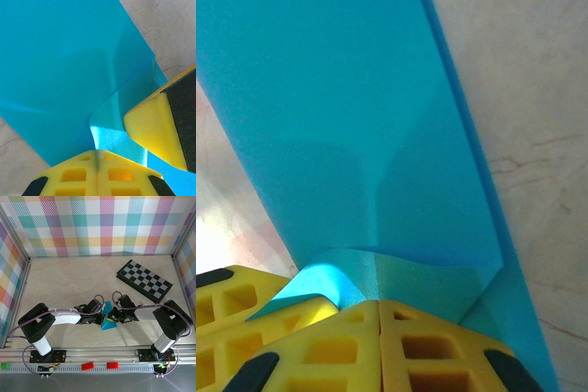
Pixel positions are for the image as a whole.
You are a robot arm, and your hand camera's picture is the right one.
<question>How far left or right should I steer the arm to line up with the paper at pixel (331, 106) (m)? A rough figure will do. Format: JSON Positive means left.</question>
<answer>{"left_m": 0.01}</answer>
